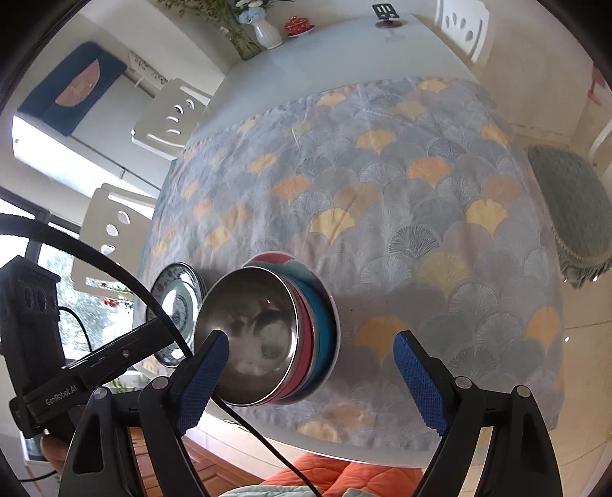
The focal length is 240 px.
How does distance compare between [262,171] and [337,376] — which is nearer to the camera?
[337,376]

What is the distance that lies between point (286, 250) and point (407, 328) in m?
0.184

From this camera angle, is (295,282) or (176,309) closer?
(295,282)

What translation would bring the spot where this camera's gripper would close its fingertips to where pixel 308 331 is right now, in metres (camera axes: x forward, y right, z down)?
(0.047, 0.000, 0.010)

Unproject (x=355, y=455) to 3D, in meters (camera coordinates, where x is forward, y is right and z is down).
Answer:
(0.215, 0.057, 0.225)

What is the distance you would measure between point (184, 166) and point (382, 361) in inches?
25.63

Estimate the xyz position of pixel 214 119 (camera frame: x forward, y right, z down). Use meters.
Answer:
(0.603, -0.300, -0.484)

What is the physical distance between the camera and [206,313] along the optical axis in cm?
21.9

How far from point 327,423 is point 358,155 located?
35.9 centimetres

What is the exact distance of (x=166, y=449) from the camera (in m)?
0.042

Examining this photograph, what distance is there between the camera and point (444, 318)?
0.213m

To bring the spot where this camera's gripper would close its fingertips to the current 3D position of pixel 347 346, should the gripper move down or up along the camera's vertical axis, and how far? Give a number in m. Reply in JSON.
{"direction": "down", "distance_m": 0.049}

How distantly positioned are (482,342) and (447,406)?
184 mm

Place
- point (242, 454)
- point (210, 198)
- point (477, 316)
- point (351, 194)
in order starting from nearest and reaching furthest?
point (477, 316) → point (351, 194) → point (210, 198) → point (242, 454)

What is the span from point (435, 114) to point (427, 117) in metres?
0.018

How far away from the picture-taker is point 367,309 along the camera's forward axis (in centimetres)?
25.2

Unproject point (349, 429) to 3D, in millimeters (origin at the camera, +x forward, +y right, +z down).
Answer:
(226, 49, 186)

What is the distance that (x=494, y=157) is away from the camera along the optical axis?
0.710 ft

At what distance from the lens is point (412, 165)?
10.49 inches

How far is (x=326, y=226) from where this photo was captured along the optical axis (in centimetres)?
30.0

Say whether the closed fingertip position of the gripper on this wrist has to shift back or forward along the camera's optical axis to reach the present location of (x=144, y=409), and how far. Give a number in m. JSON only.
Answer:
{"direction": "back", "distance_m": 0.076}

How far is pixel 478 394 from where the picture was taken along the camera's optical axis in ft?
0.203

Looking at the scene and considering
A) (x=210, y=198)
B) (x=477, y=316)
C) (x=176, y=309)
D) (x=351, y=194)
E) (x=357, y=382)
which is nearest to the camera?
(x=477, y=316)

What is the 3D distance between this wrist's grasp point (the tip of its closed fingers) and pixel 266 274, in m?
0.088

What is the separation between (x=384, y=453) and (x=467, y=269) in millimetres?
228

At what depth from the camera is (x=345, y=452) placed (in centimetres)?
22.1

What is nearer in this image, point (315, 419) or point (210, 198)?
point (315, 419)
